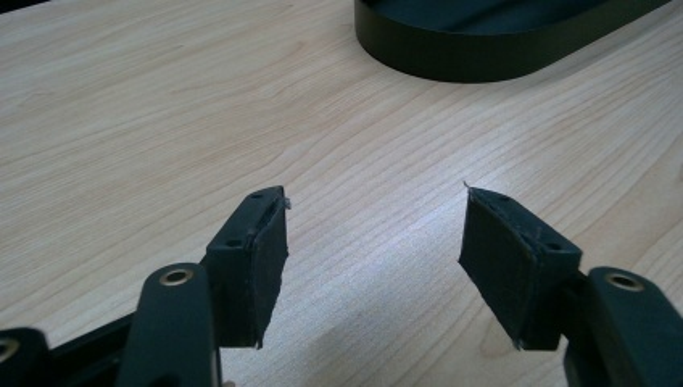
3D distance between the spot at pixel <264, 176> and the spot at pixel <498, 15>:
0.21 m
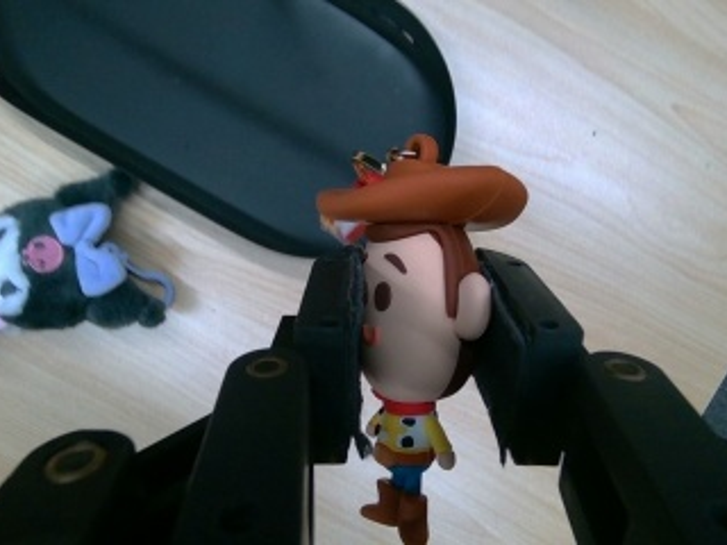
3D distance between the spot at pixel <241, 316> and the spot at pixel <207, 141>:
0.11 m
